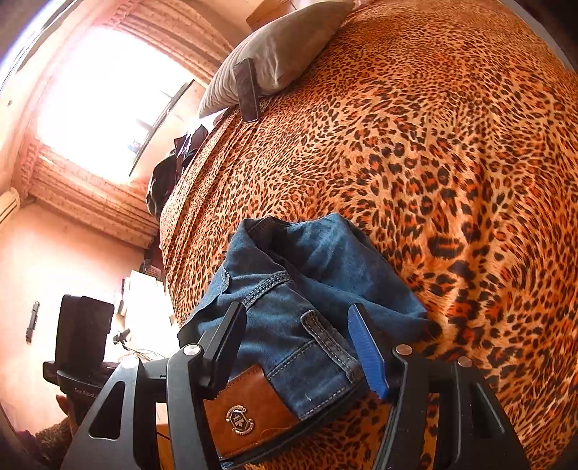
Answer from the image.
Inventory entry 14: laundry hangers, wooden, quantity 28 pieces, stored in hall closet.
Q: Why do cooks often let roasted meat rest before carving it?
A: Resting helps the meat hold on to its juices when it is cut.
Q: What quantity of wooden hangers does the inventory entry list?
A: 28 pieces
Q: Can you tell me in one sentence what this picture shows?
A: Black gripper fingers reach toward a blue denim garment and a brown leather item on a bed with a leopard-print cover, with a bright curtained window behind.
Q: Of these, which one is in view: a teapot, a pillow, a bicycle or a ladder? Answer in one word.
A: Pillow
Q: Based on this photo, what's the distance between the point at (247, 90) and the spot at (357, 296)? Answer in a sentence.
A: Measured in 3D, the distance from the point at (247, 90) to the spot at (357, 296) is 511 millimetres.
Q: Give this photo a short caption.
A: Denim on a leopard-print bed
